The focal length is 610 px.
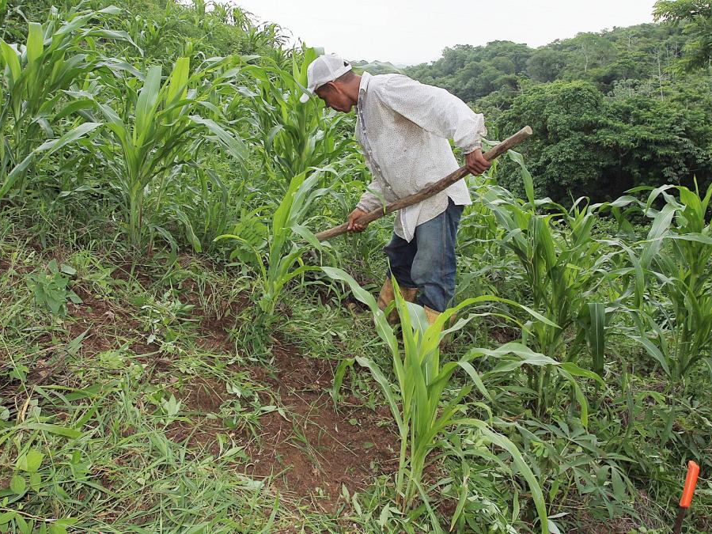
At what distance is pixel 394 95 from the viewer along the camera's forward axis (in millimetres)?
2525

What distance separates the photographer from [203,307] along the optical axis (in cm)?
240

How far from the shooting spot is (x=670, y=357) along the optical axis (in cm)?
258

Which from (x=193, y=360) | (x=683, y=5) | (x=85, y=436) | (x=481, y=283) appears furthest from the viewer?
(x=683, y=5)

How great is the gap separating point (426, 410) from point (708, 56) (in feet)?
39.4

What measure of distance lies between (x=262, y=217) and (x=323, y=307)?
495 millimetres

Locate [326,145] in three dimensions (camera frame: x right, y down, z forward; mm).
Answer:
(-157, -631, 3188)

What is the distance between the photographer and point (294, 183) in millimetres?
2321

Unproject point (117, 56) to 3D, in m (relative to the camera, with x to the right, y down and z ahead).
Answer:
(-1.72, -1.52, 4.32)

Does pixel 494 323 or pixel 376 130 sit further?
pixel 494 323

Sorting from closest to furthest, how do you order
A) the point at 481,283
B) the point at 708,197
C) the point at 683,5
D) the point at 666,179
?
the point at 708,197, the point at 481,283, the point at 683,5, the point at 666,179

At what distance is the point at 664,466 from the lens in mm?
2387

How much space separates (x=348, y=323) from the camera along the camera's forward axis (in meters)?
2.71

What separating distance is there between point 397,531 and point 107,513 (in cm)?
82

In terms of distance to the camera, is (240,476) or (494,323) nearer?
(240,476)

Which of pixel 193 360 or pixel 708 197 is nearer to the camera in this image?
pixel 193 360

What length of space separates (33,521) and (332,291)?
1.82m

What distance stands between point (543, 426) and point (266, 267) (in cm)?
131

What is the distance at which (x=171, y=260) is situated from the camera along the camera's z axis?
2.53 meters

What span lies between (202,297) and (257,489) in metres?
0.92

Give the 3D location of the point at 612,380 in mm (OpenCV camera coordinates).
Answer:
(1211, 535, 2964)

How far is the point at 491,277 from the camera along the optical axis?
125 inches

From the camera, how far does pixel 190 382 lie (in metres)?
2.05
